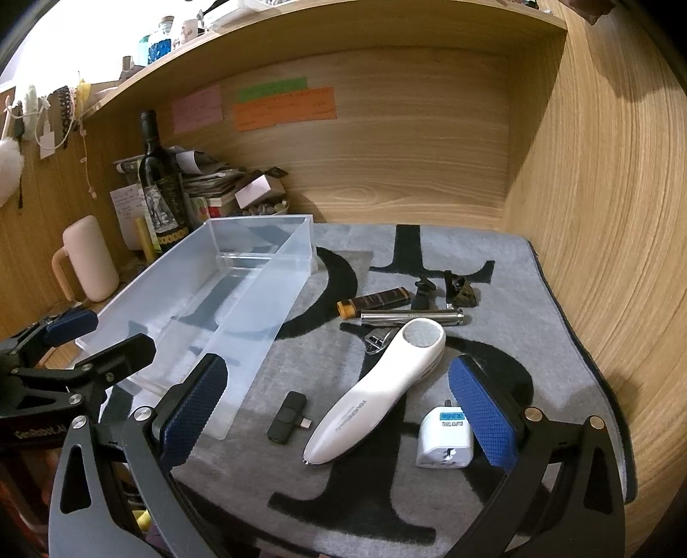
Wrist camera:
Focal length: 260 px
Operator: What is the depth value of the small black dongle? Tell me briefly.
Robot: It's about 17.2 centimeters away.
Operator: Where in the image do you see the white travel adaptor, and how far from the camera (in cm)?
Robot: x=445, y=438, 12.2 centimeters
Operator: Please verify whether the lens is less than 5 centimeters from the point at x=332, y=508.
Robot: No
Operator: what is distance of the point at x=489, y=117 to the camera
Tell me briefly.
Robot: The depth is 33.0 centimeters.
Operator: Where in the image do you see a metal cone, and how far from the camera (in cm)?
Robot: I can't answer that: there isn't a metal cone in the photo.
